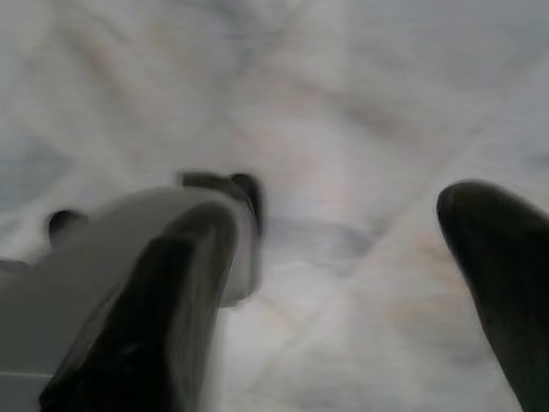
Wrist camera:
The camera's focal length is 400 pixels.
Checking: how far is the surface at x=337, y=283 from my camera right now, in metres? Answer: 0.635 m
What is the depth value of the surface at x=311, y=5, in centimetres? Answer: 59.3 cm
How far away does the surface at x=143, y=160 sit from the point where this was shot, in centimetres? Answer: 61.0 cm
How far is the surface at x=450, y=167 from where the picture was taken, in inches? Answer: 24.7 in
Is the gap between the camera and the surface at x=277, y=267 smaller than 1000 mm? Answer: yes
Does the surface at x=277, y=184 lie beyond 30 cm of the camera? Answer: yes
